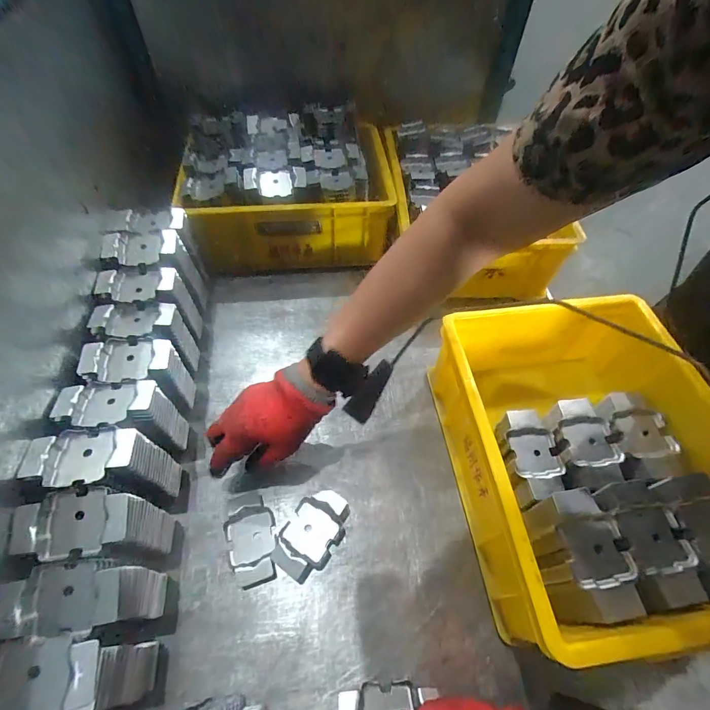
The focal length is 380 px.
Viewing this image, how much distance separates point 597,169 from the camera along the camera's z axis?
228 millimetres

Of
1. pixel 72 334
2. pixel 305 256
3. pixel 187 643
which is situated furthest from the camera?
pixel 305 256

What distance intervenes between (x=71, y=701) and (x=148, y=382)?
0.25m

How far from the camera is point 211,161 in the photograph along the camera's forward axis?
1.950 feet

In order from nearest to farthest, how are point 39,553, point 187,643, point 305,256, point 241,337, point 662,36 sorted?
point 662,36 → point 39,553 → point 187,643 → point 241,337 → point 305,256

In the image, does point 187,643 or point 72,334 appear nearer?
point 187,643

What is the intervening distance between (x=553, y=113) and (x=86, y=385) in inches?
18.38

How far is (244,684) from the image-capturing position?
35.6 centimetres

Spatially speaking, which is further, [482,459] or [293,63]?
[293,63]

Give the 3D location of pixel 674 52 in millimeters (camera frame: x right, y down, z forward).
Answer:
(144, -136, 172)

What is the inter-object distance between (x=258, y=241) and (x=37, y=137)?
338 mm

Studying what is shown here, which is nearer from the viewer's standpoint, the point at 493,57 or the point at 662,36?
the point at 662,36

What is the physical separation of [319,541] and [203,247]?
0.45 meters

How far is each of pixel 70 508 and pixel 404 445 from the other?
1.153 ft

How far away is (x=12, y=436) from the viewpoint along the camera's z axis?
0.34m

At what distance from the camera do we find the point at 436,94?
2.371 ft

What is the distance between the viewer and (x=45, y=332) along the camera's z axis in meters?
0.43

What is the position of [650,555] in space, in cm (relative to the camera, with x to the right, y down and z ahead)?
(26.9, 18.2, 34.8)

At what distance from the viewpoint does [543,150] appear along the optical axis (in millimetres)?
237

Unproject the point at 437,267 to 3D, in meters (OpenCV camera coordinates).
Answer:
(0.071, -0.075, 0.328)

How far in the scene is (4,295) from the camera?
0.47m

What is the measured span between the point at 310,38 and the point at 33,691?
2.658 ft

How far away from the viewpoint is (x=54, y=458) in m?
0.34
